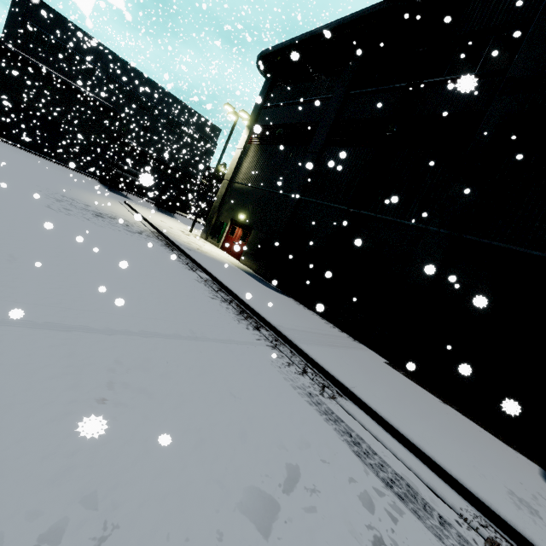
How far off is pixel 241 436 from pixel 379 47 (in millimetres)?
17778

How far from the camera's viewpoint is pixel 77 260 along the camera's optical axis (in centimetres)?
678

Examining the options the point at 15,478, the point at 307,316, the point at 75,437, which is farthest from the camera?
the point at 307,316

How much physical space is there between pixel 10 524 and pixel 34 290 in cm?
391

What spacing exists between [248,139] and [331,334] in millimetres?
16664

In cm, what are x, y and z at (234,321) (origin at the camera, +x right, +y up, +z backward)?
(-107, -133, -751)

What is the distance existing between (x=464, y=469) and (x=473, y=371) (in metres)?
4.41

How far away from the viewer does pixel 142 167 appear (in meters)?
39.6

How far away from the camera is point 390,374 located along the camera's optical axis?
8227 millimetres

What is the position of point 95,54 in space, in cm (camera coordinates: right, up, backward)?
(-2128, 2618, -3266)

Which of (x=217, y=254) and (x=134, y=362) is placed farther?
(x=217, y=254)

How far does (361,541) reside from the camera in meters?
2.83

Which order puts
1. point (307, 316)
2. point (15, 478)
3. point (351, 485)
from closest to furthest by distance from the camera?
1. point (15, 478)
2. point (351, 485)
3. point (307, 316)

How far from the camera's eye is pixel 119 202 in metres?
22.6

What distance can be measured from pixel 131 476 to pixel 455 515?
441 centimetres

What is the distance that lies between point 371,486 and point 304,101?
18858 millimetres

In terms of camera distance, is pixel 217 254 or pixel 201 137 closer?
pixel 217 254

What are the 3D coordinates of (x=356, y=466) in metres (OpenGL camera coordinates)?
(1.19, -2.77, -3.92)

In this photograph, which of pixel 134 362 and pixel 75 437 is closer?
pixel 75 437

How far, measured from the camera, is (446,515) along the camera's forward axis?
3.78 metres

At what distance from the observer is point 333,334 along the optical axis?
984cm

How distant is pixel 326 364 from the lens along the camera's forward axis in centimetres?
648

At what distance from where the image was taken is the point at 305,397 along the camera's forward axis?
17.1ft
